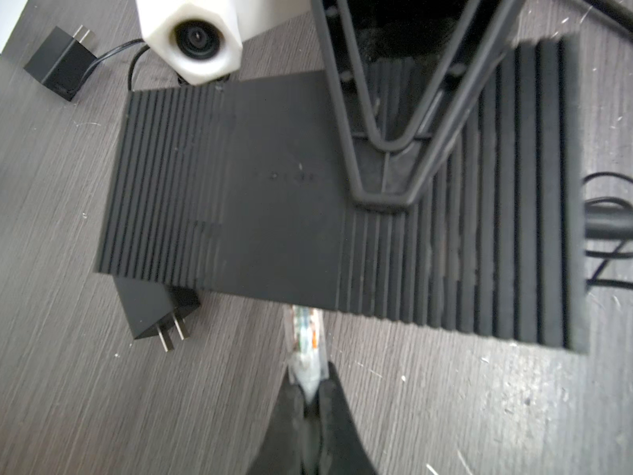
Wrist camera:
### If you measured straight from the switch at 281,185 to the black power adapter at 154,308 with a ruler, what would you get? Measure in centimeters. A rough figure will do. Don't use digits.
Thirteen centimetres

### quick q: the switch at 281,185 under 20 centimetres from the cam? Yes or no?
Yes

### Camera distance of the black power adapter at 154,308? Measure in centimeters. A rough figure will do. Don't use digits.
Sixteen centimetres

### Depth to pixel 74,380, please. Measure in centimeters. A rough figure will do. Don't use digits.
Nineteen centimetres

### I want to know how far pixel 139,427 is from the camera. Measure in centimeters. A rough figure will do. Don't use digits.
Eighteen centimetres

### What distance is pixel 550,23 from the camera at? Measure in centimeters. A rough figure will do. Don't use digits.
Seventeen centimetres

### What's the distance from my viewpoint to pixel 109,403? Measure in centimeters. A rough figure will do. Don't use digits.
Eighteen centimetres

